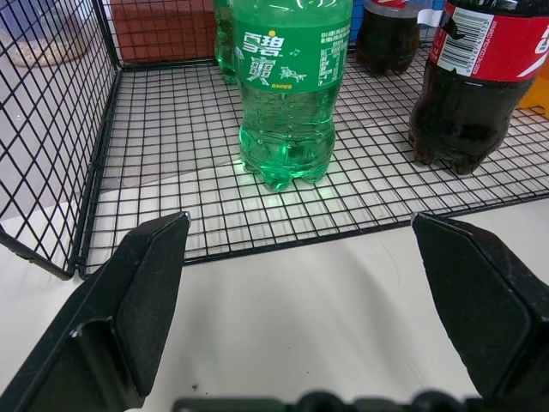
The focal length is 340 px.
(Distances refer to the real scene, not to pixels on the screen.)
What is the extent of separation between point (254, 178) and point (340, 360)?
13.0 cm

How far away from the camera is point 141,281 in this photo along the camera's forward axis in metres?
0.068

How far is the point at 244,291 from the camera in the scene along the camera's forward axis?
17.0 cm

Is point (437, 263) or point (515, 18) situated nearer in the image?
point (437, 263)

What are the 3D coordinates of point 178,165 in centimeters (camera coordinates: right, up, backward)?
(-6.8, 3.1, -24.3)

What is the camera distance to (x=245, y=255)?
0.613 feet

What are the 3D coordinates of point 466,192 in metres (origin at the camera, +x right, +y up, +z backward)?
(0.129, 0.010, -0.226)

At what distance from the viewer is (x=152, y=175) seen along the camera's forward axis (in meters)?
0.234

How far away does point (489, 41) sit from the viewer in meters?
0.177

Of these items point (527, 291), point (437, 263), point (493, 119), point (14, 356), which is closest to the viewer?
point (527, 291)

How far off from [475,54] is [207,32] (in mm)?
270

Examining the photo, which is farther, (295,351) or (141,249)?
(295,351)

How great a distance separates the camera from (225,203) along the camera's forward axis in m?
0.215

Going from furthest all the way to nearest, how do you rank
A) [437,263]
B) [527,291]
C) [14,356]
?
[14,356] > [437,263] > [527,291]

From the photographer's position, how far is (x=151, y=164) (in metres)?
0.243

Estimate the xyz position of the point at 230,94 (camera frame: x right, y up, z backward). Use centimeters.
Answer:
(-4.2, 10.9, -32.5)

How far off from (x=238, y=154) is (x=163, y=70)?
181 mm

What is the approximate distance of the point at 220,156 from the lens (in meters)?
0.252

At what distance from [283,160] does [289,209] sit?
3.1 centimetres

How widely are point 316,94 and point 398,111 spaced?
157mm

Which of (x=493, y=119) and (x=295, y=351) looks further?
(x=493, y=119)

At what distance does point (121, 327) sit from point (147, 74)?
0.358 metres

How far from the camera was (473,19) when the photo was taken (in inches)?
6.98
